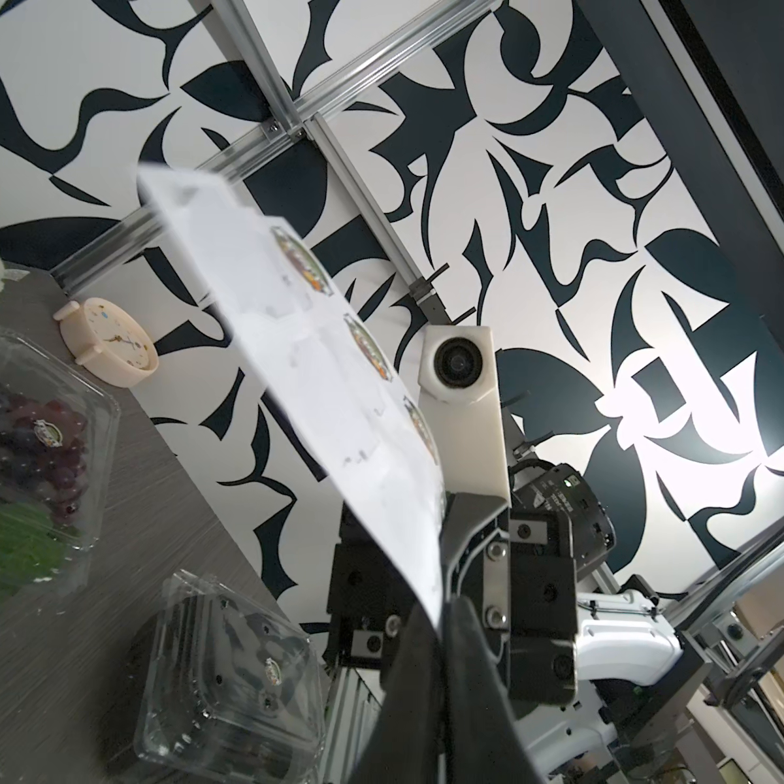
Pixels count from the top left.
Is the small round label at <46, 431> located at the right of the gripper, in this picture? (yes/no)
no
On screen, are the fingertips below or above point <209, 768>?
above
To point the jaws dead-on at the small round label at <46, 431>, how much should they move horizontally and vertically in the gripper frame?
left 12.7 inches, then down 4.5 inches
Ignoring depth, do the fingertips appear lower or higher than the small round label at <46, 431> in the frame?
lower
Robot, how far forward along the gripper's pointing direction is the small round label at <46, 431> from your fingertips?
9.6 inches
